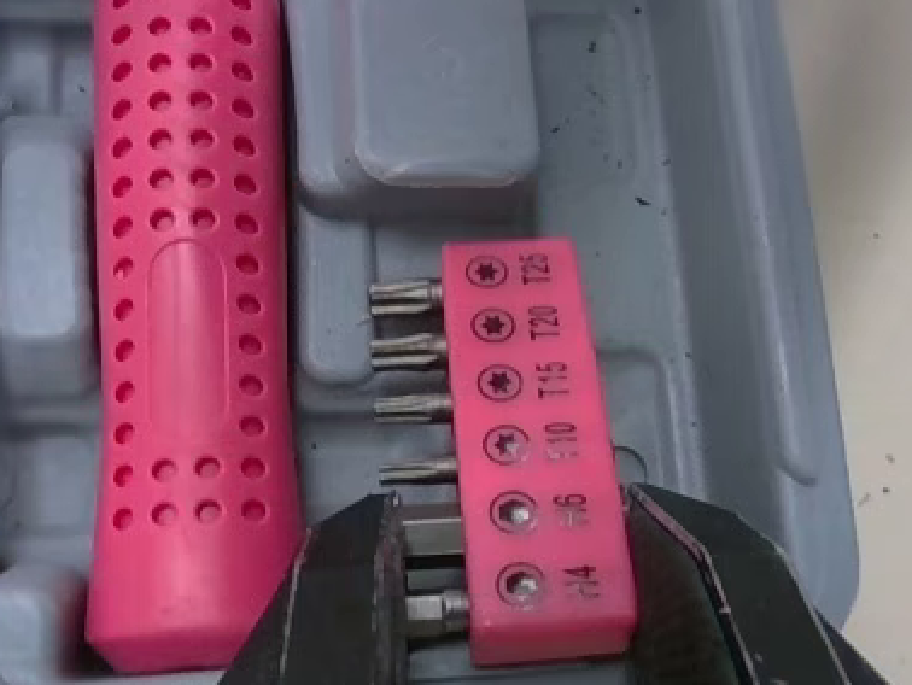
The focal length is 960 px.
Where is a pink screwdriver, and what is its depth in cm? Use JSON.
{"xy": [196, 488], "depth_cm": 9.9}
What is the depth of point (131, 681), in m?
0.10
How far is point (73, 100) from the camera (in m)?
0.12
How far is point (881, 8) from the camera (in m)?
0.15
